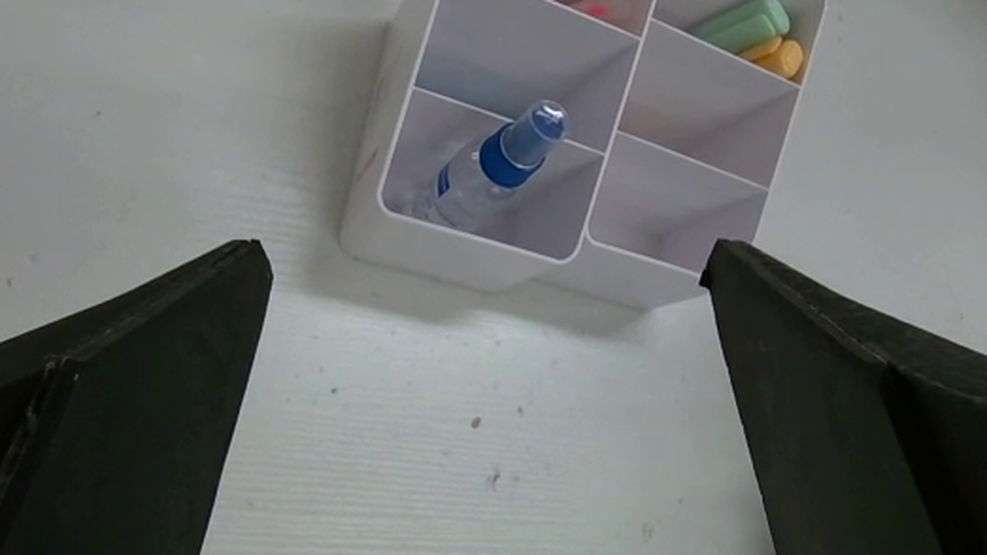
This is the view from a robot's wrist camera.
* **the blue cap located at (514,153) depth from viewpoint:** 280 mm
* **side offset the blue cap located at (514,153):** 5 mm right
